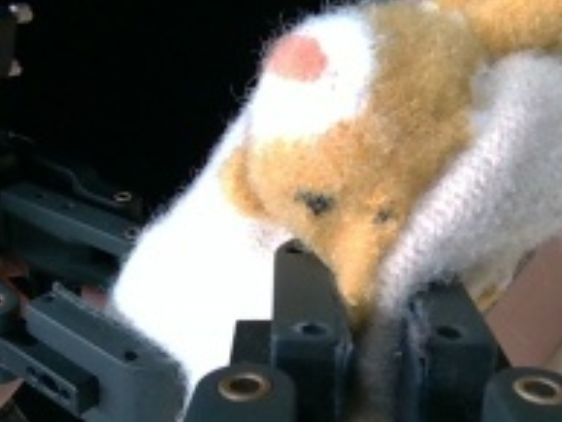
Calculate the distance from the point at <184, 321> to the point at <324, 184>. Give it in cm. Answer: 5.4cm
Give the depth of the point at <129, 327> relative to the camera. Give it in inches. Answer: 5.5in
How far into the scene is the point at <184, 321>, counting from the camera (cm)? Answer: 13.1cm
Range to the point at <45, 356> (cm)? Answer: 13.8cm
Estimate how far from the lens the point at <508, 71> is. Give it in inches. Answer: 3.6in
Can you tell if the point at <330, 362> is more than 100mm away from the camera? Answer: no
